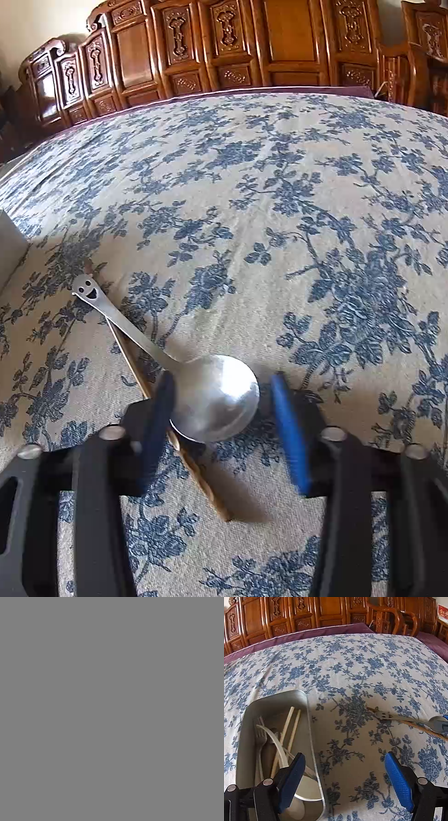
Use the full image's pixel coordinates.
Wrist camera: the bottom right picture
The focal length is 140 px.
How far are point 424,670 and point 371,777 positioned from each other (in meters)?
0.375

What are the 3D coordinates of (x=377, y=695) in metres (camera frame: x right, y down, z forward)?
(0.091, -0.031, 0.292)

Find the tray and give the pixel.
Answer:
[310,737]

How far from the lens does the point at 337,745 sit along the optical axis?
220mm

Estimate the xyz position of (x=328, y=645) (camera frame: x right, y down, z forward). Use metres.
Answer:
(-0.031, -0.245, 0.483)

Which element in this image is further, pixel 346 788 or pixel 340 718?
pixel 340 718

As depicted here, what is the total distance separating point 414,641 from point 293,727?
0.663m

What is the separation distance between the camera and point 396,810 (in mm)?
141

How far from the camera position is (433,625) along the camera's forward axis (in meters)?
1.015

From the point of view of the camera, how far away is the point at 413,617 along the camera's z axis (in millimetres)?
592

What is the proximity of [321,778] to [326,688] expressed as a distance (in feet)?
0.669

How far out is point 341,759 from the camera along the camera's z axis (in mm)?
204

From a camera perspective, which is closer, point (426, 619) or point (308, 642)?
point (308, 642)

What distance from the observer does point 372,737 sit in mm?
225

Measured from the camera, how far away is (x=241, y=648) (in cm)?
101.6

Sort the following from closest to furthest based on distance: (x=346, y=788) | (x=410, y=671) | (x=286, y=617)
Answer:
(x=346, y=788), (x=410, y=671), (x=286, y=617)

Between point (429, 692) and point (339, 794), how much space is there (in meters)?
0.318

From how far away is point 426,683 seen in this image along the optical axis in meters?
0.317
